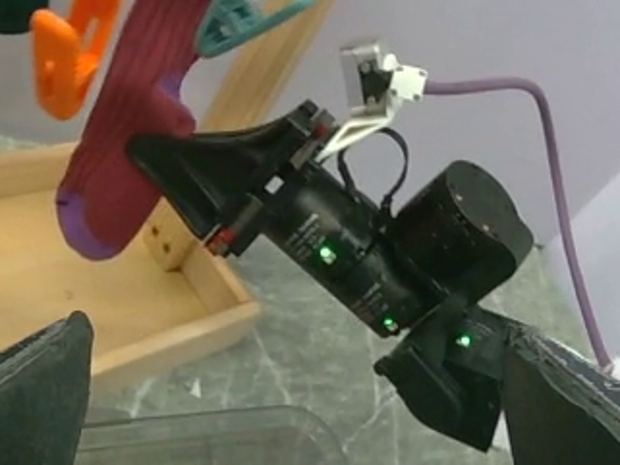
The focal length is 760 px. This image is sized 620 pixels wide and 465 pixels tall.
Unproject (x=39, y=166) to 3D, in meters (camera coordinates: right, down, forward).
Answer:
(-0.254, -0.061, 0.715)

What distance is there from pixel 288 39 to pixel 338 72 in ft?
0.860

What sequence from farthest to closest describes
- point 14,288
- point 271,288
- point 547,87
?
point 547,87 → point 271,288 → point 14,288

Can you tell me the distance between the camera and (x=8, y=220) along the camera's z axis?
2.297 feet

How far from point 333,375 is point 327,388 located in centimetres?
2.1

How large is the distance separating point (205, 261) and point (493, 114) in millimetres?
424

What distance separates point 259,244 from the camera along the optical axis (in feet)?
2.798

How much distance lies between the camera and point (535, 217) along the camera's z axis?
1126 mm

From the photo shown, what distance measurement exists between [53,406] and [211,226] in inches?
13.71

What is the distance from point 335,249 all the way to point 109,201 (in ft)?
0.535

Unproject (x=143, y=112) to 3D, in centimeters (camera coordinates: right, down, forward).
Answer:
(-10.5, -7.5, 48.1)

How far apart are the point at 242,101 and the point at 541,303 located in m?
0.613

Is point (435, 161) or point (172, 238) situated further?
point (435, 161)

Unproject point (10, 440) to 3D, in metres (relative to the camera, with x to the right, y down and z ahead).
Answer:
(-0.044, 0.031, 0.112)

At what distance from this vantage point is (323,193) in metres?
0.458

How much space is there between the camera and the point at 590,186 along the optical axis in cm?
109.6

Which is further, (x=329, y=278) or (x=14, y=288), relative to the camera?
(x=14, y=288)

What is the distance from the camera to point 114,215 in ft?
1.705

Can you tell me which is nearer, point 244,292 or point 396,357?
point 396,357

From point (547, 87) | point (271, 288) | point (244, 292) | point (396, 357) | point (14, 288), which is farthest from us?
point (547, 87)

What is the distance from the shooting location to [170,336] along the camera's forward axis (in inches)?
25.28

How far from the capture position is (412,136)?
3.067 feet

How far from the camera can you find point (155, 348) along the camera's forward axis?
2.056 feet
